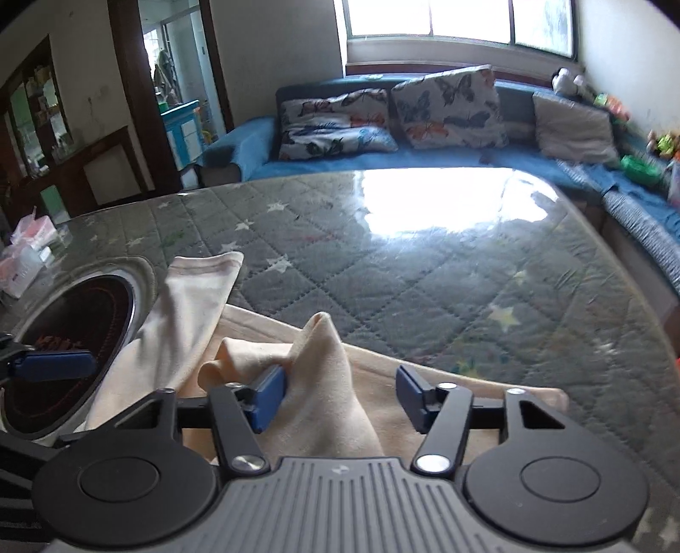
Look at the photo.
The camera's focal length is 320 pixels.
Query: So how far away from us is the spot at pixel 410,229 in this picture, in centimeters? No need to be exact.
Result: 30
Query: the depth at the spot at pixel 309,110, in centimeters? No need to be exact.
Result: 152
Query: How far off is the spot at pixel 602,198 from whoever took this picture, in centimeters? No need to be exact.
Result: 104
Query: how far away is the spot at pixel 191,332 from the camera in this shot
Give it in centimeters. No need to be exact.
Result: 22
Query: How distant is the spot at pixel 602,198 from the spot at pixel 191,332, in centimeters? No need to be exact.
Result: 164
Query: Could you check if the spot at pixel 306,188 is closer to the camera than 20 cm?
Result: nope
